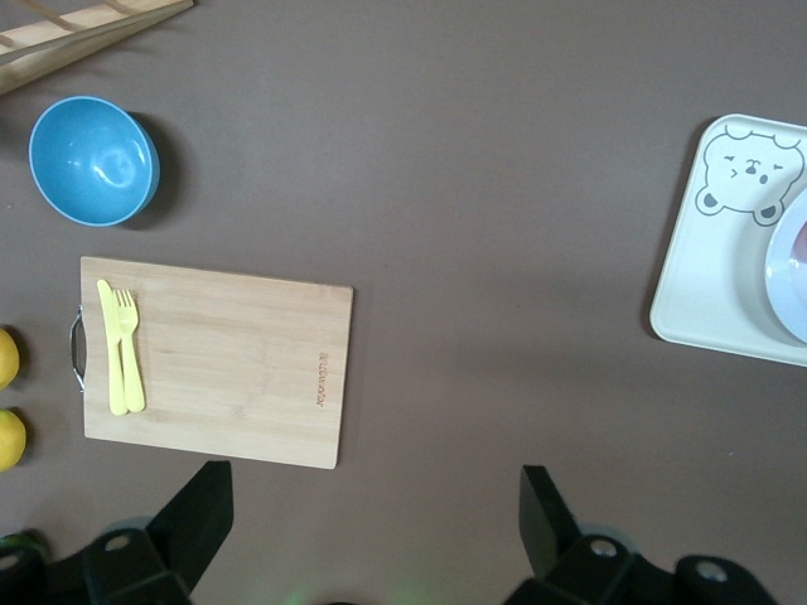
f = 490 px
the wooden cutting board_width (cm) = 32.3
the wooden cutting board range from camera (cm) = 60.3
